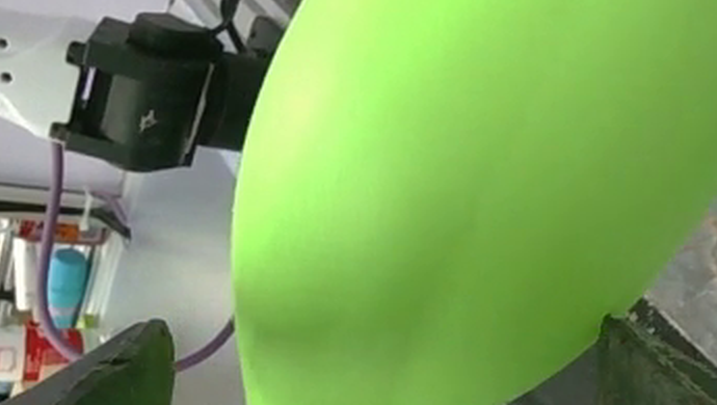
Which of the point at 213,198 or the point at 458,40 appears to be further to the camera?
the point at 213,198

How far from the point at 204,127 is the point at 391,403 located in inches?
16.75

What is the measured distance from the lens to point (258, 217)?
0.150 meters

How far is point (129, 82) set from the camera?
1.655ft

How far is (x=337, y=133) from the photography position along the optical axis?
13.8 cm

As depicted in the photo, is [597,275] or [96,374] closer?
[96,374]

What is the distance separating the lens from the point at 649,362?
117 millimetres

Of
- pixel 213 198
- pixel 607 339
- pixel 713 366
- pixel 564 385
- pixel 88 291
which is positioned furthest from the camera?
pixel 88 291

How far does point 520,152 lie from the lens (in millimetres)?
130

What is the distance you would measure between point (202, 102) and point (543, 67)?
1.433 ft

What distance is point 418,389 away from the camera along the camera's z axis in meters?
0.149

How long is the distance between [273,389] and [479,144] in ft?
0.197

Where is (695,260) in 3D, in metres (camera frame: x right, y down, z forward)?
(0.126, 0.022, 0.329)

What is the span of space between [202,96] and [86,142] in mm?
73

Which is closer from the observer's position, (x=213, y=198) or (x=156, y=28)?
(x=156, y=28)

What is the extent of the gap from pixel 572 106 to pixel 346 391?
62 millimetres

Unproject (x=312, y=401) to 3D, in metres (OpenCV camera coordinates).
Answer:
(-0.008, 0.035, 0.156)

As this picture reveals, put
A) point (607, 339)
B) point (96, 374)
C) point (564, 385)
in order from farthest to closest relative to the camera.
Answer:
1. point (564, 385)
2. point (607, 339)
3. point (96, 374)

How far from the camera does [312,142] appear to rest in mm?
141

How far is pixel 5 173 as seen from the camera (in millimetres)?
869

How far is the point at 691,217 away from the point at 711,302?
198 mm

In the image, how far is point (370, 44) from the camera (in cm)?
13.6

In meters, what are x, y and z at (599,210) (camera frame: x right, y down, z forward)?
(0.036, 0.001, 0.133)
